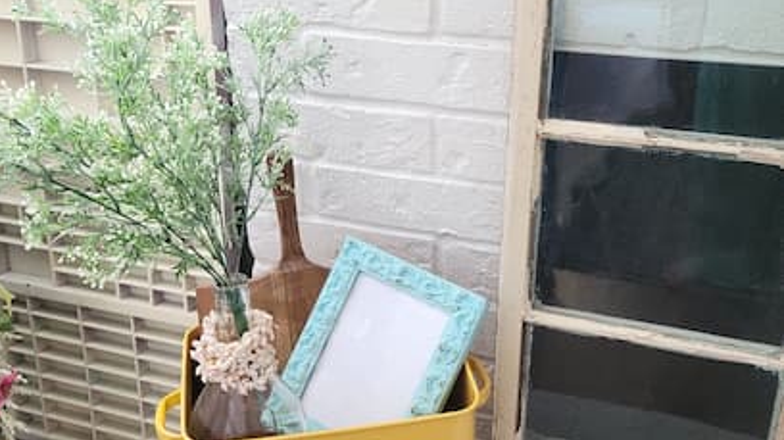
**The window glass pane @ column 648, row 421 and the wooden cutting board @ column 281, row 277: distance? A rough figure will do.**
0.4 metres.

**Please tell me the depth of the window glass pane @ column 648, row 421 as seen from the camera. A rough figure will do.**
1.3 metres.

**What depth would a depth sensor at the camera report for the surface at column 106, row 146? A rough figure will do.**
1.2 metres.

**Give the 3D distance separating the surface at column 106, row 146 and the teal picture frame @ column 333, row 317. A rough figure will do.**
0.3 metres.

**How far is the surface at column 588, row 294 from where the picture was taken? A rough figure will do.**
1.3 metres.

